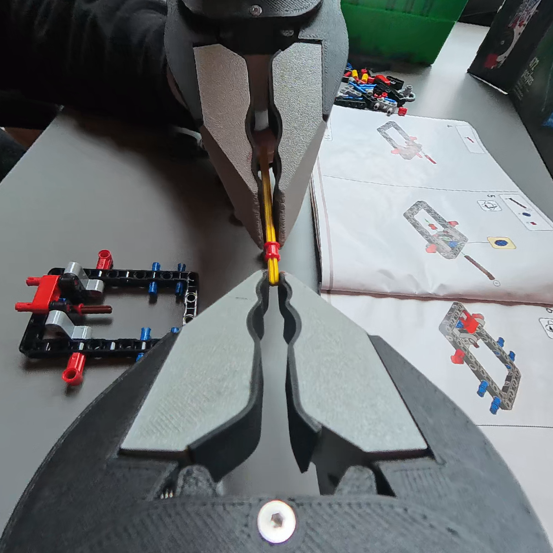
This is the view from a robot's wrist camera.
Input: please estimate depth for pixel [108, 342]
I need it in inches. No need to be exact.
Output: ~7 in
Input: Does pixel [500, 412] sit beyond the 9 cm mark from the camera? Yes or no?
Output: yes
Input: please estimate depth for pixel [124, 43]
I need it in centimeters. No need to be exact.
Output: ~27 cm
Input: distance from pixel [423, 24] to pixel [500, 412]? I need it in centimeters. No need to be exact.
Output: ~49 cm
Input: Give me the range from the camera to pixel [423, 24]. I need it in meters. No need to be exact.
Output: ~0.45 m
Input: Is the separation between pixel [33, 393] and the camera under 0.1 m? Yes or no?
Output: no
